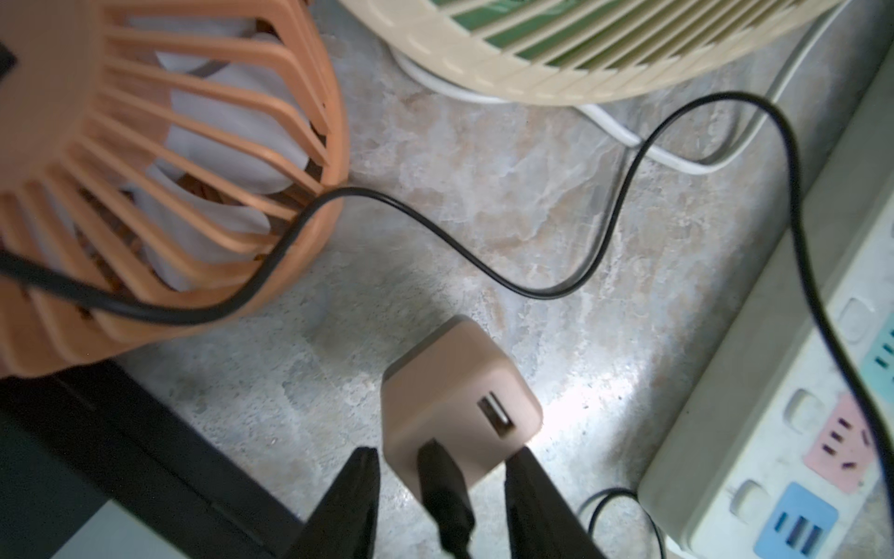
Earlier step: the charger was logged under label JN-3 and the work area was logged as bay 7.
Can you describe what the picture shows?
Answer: A gripper is over a small pinkish cube with a cable plugged into it, on a marbled surface with an orange fan, a cream and green slatted object, loose cables and a white power strip around it.
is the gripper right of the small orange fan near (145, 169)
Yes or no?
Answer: Yes
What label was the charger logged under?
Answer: JN-3
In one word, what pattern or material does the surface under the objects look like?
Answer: Marble
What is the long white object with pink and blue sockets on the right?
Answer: A power strip
